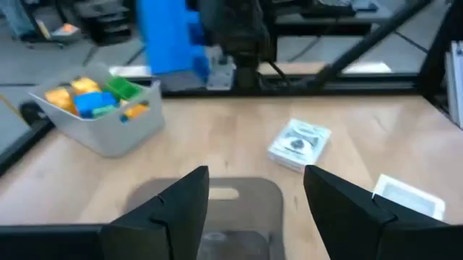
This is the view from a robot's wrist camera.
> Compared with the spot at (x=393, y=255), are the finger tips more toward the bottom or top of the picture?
Top
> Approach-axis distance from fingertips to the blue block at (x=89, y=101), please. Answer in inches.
Approx. 10.8 inches
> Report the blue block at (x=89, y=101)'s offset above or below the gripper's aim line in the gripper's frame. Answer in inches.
1.0 inches down
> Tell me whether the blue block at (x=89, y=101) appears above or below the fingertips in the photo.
Above
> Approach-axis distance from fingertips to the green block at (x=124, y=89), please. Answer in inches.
Approx. 12.6 inches
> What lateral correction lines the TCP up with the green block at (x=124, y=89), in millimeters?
205 millimeters to the left
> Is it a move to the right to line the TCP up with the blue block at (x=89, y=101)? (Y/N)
N
